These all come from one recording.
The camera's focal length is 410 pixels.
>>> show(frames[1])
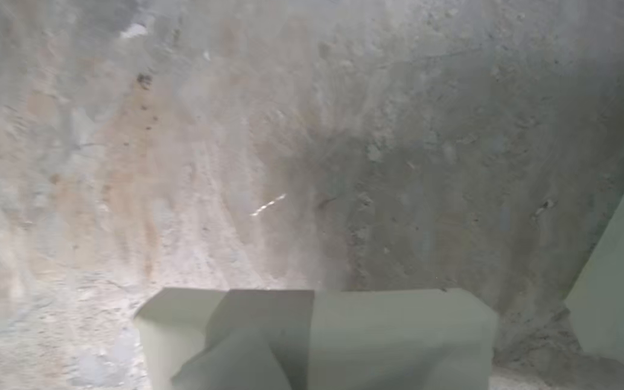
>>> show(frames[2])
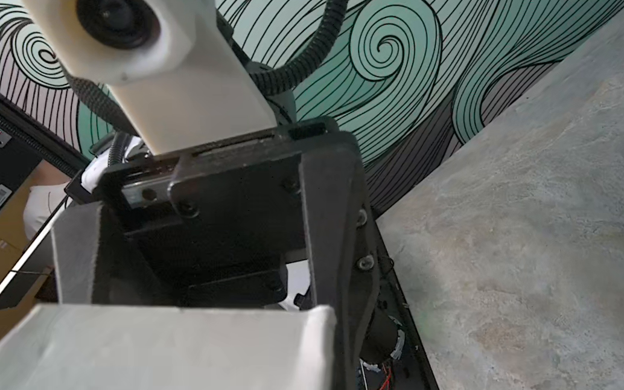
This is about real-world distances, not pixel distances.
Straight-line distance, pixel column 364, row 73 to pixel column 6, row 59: 53.4cm.
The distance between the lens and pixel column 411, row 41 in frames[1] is 13.3cm.
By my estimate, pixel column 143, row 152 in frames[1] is 16.2cm from the camera.
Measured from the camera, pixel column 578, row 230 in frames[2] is 44.1cm away.
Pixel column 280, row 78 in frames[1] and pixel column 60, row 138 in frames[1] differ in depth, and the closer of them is pixel column 280, row 78 in frames[1].
